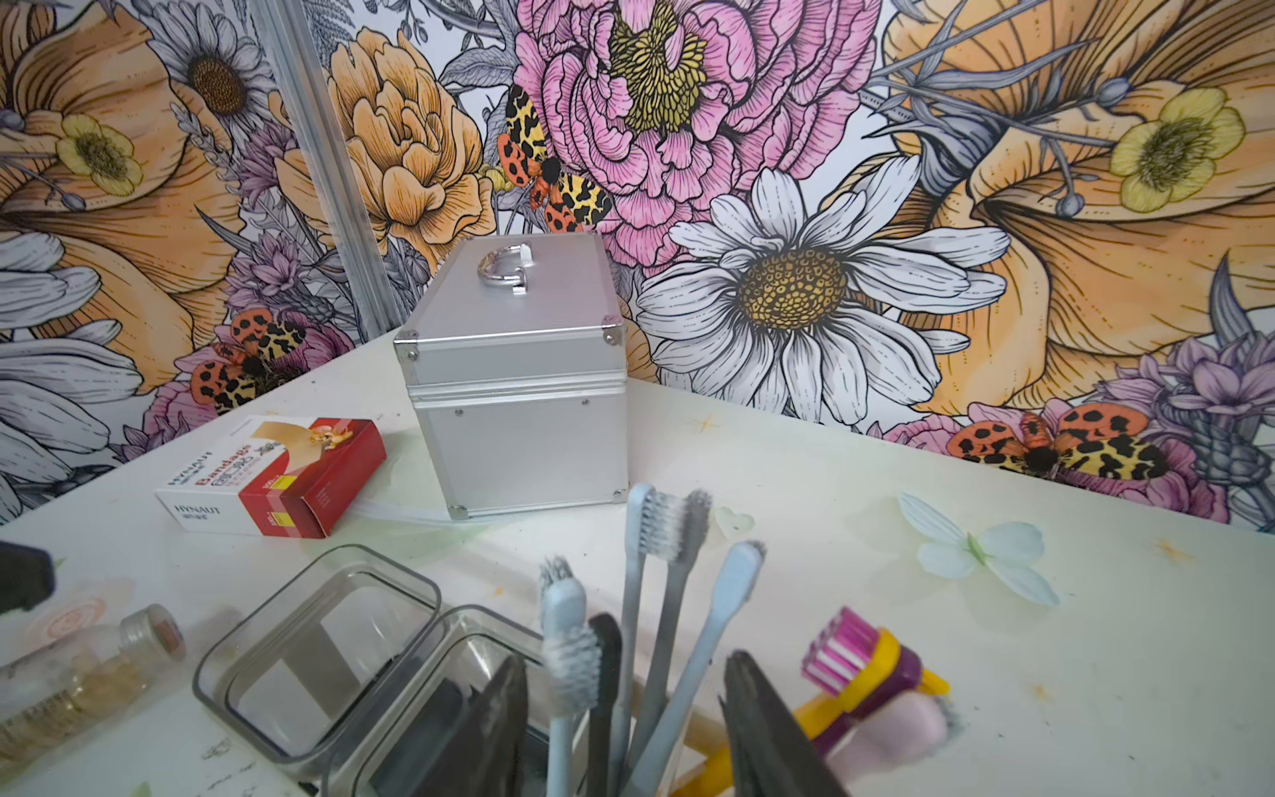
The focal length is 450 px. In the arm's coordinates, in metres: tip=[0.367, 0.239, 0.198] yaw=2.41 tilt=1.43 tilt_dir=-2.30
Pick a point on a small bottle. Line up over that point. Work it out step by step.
Small bottle: pixel (108, 673)
Going straight down, the gripper lands: below the image
Gap right in the image ~ -0.311 m
Gap up in the image ~ 0.083 m
Image right, in the arm's axes = (cos(yaw), sin(yaw)) = (cos(2.41), sin(2.41)) = (-0.744, 0.668)
Image up, in the arm's axes = (-sin(yaw), cos(yaw)) = (-0.668, -0.744)
Move = gap right * image right + gap up * image up = -0.311 * (-0.744, 0.668) + 0.083 * (-0.668, -0.744) = (0.176, -0.270) m
New position = tip + move = (0.367, 0.239) + (0.176, -0.270) = (0.543, -0.031) m
Distance to move = sqrt(0.176**2 + (-0.270)**2) = 0.322 m
Already lined up (within 0.02 m)? 0.322 >= 0.02, so no
